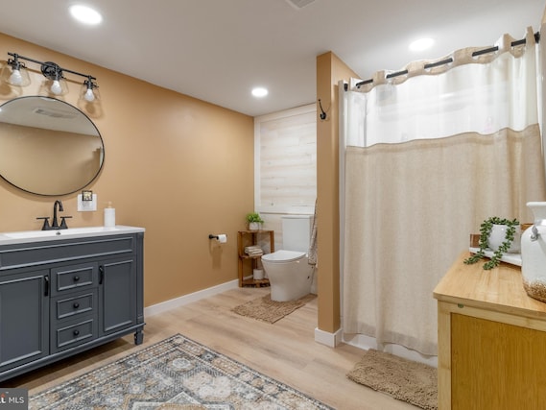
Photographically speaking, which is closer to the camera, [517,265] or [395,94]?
[517,265]

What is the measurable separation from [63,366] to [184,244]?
1547mm

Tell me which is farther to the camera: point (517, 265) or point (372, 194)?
point (372, 194)

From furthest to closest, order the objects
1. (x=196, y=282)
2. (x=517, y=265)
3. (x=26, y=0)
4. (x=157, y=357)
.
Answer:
(x=196, y=282), (x=157, y=357), (x=26, y=0), (x=517, y=265)

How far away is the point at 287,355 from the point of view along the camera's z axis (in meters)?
2.26

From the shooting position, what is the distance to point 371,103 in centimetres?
235

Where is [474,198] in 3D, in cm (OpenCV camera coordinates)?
(130, -4, 193)

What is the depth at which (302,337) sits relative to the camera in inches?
101

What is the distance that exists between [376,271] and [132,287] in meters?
1.95

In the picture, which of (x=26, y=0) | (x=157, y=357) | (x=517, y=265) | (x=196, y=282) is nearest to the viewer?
(x=517, y=265)

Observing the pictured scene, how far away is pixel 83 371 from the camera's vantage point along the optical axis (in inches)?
79.9

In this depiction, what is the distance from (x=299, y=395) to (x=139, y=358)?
122 centimetres

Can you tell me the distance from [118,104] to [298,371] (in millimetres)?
2767

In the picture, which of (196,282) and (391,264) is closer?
(391,264)

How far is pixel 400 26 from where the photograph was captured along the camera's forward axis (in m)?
2.07

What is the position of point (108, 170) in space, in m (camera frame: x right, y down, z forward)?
(-1.51, -0.32, 2.69)

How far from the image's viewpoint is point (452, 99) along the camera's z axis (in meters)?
2.02

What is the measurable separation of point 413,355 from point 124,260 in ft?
7.58

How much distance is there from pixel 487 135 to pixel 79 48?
3.05 m

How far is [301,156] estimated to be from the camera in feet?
12.8

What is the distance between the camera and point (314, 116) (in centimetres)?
376

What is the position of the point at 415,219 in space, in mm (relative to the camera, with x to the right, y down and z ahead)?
(1027, 104, 2136)

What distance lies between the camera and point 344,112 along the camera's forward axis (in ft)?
8.07
